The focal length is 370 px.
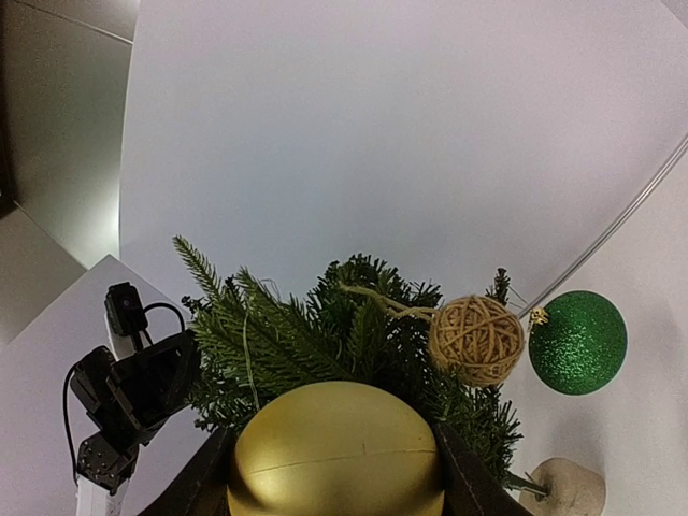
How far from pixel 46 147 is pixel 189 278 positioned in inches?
29.16

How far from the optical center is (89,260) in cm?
122.8

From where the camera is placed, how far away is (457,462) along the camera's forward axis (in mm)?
71

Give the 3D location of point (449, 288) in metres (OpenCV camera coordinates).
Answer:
(0.208, 0.055, 0.654)

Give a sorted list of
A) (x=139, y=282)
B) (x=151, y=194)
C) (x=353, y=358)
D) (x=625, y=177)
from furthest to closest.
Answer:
1. (x=139, y=282)
2. (x=151, y=194)
3. (x=625, y=177)
4. (x=353, y=358)

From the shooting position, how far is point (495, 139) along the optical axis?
480 millimetres

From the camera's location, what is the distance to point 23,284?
3.691ft

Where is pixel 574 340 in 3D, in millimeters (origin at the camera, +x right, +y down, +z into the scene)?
(164, 56, 214)

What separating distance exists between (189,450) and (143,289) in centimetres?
51.1

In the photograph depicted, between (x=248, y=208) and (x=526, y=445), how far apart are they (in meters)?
0.636

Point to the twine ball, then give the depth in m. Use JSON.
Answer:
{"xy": [477, 340], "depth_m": 0.187}

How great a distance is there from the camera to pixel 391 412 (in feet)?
0.260

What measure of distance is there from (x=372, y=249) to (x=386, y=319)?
1.492 ft

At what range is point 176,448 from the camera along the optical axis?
2.524 feet

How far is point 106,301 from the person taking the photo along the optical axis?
0.332 m

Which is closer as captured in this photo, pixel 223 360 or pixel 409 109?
pixel 223 360

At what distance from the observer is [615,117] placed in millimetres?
385

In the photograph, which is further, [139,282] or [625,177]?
[139,282]
